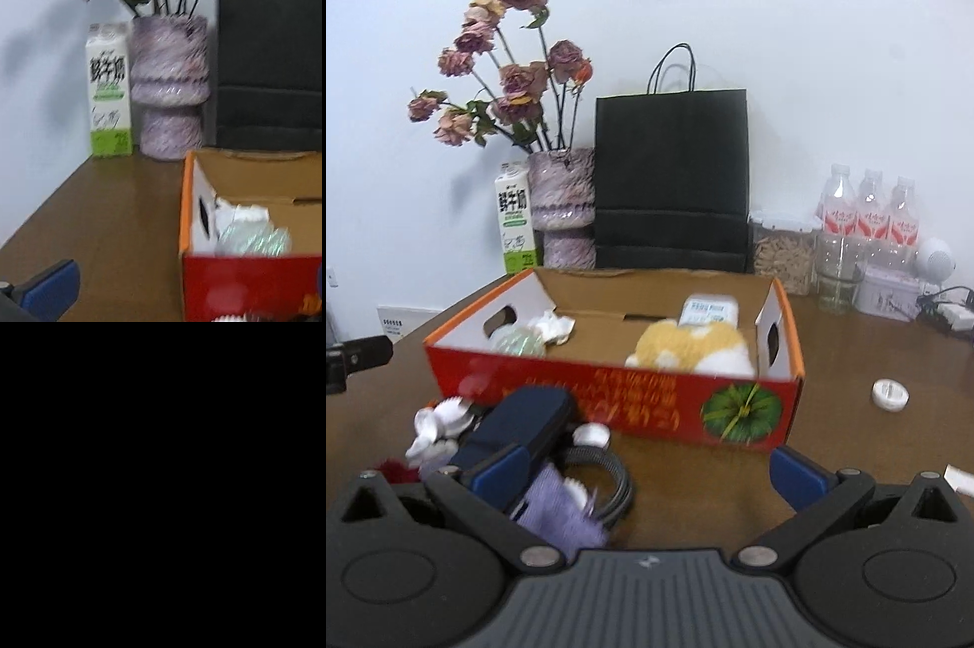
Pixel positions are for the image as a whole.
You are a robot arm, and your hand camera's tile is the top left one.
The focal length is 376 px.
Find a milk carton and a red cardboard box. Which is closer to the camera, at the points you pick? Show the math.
Milk carton: at (108, 90), depth ≈ 61.6 cm
Red cardboard box: at (286, 281), depth ≈ 24.9 cm
Depths: 24.9 < 61.6
Answer: red cardboard box
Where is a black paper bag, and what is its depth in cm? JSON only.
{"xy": [296, 59], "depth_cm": 56.1}
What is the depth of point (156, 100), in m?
0.585
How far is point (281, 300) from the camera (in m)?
0.257
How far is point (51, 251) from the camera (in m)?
0.368
